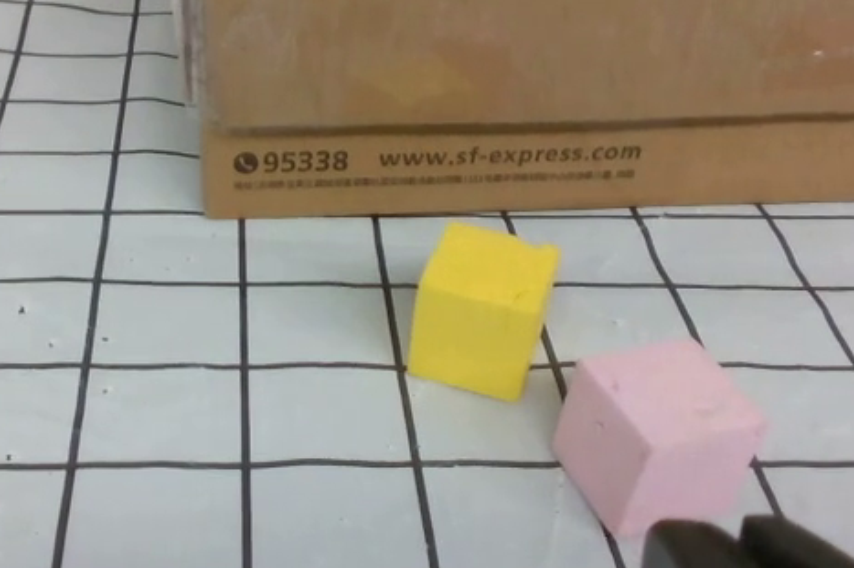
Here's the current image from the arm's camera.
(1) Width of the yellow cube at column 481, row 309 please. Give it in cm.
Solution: The yellow cube at column 481, row 309: about 3.5 cm.
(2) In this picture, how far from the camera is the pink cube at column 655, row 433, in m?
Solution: Its depth is about 0.270 m.
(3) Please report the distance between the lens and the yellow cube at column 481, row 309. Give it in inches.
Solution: Maybe 12.1 in.
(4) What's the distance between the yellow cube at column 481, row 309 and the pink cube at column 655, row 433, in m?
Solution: 0.059 m or so.
